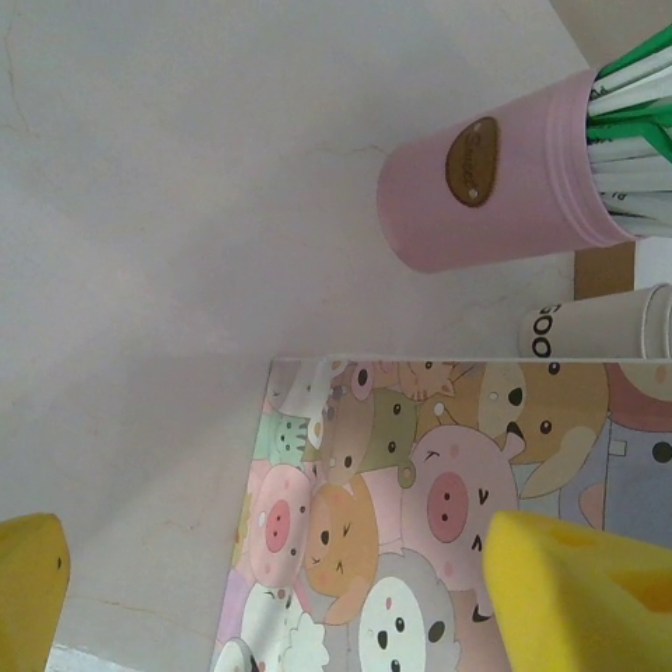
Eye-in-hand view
From fingertips to the cartoon-print sheet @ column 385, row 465, what's the distance?
roughly 0.168 metres
